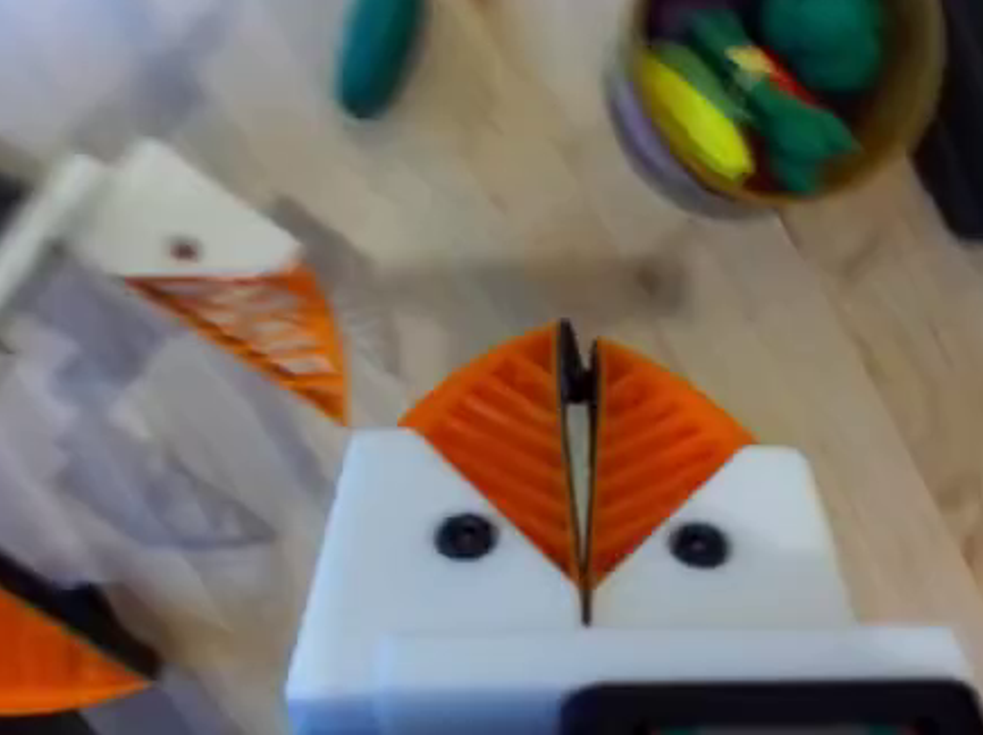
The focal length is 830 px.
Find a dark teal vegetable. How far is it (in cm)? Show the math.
Pixel: (380, 21)
Opposite edges: (345, 13), (418, 33)
Apparent span = √((418 - 345)² + (33 - 13)²) = 76 px
True span ≈ 3.4 cm
Depth = focal length · true span / apparent span = 830 · 3.4 / 76 = 37.1 cm
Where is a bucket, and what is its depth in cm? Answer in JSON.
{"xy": [777, 55], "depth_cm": 38.1}
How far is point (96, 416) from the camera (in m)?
0.41
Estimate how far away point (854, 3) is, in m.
0.35
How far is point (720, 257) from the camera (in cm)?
45.3
